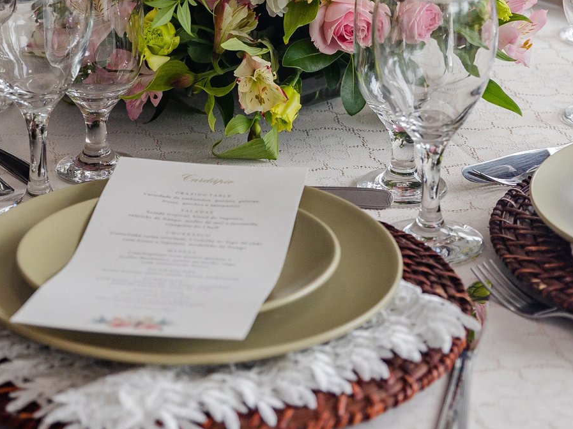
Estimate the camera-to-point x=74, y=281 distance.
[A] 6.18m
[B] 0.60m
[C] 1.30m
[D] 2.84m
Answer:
C
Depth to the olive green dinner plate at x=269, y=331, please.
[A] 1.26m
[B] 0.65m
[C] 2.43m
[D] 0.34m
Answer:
A
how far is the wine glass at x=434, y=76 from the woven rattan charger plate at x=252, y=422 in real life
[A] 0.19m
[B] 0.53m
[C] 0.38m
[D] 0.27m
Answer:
D
